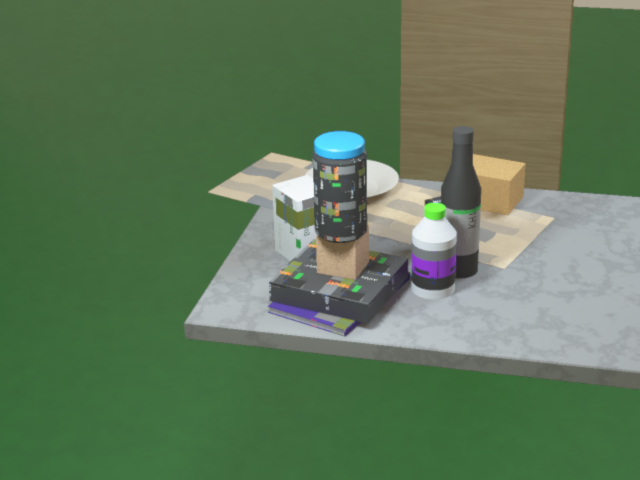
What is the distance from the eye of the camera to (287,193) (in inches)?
71.77

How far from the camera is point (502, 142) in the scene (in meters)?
3.451

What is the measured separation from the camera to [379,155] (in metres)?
4.563

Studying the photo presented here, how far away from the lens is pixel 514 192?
200.2cm

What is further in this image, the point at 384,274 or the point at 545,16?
the point at 545,16

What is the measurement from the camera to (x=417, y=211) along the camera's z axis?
6.620 ft

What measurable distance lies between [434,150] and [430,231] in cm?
182.2

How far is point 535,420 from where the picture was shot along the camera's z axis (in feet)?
9.959

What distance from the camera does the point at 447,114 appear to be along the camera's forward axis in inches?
135.89

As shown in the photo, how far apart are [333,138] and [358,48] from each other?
162.48 inches

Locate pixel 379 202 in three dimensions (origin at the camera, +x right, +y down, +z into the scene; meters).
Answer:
(0.103, -0.065, 2.052)

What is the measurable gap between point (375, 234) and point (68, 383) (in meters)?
1.555

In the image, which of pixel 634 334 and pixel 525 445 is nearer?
pixel 634 334

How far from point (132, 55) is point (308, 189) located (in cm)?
404.4

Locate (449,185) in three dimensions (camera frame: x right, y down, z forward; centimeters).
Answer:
(19.1, -8.0, 175.3)

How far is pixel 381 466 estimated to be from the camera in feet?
9.466
